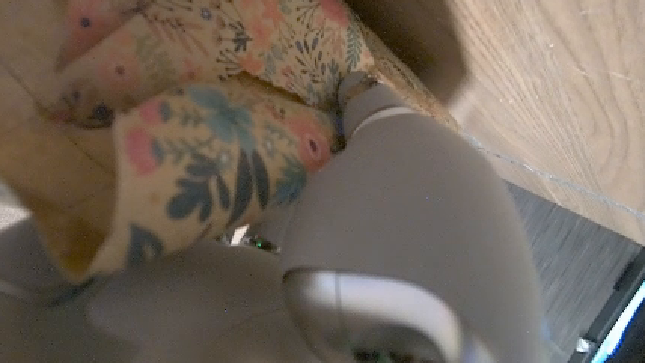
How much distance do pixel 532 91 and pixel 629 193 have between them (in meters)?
0.187

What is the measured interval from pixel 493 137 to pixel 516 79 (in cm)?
19.4

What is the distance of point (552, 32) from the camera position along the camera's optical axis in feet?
0.483

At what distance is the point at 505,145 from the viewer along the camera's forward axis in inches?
15.45

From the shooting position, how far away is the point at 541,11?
13.8cm

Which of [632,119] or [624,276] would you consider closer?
[632,119]

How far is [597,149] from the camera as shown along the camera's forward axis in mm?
255

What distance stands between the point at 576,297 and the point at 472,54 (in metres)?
1.705

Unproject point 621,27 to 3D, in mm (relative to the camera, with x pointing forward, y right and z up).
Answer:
(124, 107, 51)

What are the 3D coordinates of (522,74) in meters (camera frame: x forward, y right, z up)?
(0.201, 0.117, 0.059)

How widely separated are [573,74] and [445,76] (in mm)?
112

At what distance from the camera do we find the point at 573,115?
0.714ft

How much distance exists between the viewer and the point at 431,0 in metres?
0.174

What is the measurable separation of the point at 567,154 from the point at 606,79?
16.1 centimetres

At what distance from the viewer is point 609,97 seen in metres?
0.174

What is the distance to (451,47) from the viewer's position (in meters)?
0.216

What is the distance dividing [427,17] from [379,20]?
5.1cm

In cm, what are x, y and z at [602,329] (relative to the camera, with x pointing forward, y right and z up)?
(142.3, 110.8, -54.0)

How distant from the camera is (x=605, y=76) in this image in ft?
0.522
